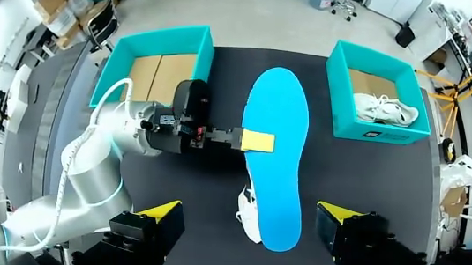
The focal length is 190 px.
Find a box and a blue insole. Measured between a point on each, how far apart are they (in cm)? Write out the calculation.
Box: at (390, 77), depth ≈ 60.0 cm
Blue insole: at (276, 109), depth ≈ 22.3 cm
Gap in the image plane ≈ 61.5 cm
Depth gap = 60.0 − 22.3 = 37.7 cm
Total distance = √(gap in the image plane² + depth gap²) = √(61.5² + 37.7²) = 72.1 cm
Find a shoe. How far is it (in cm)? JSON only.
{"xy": [247, 215], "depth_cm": 43.2}
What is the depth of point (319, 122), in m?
0.565
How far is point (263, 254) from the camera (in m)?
0.455
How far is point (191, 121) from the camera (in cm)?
23.3
